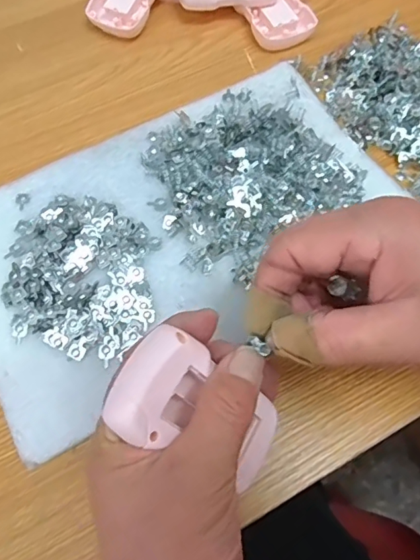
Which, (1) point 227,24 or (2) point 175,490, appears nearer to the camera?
(2) point 175,490

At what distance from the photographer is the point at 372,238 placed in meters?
0.197

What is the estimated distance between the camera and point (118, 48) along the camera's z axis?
0.410 metres

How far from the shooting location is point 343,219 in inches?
8.23

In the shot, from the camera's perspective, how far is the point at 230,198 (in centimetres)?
33.2

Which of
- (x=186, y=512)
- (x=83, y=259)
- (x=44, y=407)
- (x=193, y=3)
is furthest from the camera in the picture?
(x=193, y=3)

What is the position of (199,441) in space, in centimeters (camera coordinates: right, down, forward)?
(-0.5, 6.4, 19.4)

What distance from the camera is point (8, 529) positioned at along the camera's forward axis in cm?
26.1

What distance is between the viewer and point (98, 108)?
0.381 meters

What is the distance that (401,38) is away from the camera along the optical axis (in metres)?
0.419

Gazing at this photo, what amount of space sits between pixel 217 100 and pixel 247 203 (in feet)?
0.354

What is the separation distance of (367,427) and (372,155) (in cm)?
20.4

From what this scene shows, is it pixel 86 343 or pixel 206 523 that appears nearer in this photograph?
pixel 206 523

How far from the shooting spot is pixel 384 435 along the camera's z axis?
0.294m

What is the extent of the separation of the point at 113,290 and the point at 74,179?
0.319ft

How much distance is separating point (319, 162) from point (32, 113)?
233mm

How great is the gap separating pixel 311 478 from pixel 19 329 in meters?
0.195

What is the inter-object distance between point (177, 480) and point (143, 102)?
0.989 ft

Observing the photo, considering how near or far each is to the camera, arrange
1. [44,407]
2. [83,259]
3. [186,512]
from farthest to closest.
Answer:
1. [83,259]
2. [44,407]
3. [186,512]

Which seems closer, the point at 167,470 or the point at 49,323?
the point at 167,470

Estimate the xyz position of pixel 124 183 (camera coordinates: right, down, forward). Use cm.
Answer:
(-6.4, -7.1, 34.4)

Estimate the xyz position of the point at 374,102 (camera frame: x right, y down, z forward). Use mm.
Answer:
(132, -144, 389)

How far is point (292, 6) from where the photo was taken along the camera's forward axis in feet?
1.402
